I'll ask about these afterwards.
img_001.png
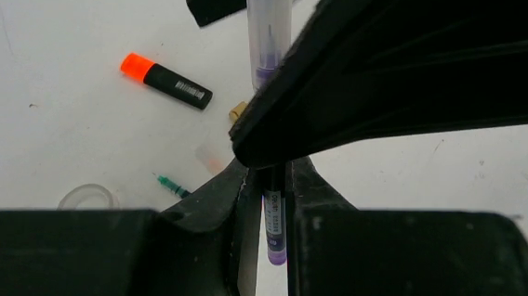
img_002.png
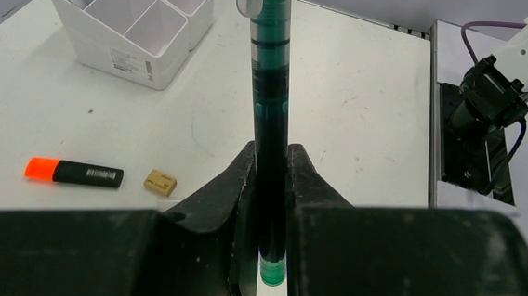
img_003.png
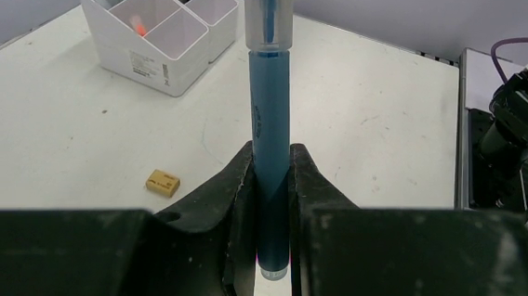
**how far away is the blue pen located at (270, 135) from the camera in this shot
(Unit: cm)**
10.5 cm

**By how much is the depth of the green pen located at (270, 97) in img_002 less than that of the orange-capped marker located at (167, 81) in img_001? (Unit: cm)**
30.2 cm

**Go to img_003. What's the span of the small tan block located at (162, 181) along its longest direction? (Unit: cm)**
3.7 cm

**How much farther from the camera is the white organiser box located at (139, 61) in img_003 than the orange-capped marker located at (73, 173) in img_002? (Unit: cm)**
8.3 cm

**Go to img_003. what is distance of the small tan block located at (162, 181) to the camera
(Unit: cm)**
42.2 cm

